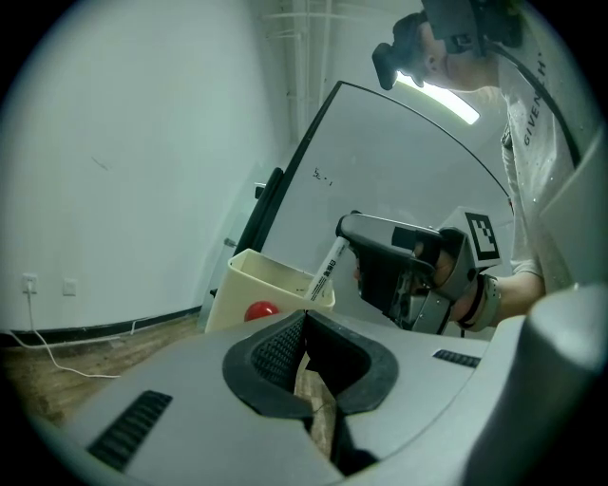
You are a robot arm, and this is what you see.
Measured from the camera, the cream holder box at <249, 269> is 189 millimetres away.
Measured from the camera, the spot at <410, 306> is 112 millimetres away.
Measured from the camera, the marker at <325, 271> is 152 millimetres away.
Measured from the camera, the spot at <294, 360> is 87 millimetres away.
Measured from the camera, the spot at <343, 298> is 235 millimetres away.
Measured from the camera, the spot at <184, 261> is 1311 millimetres away.
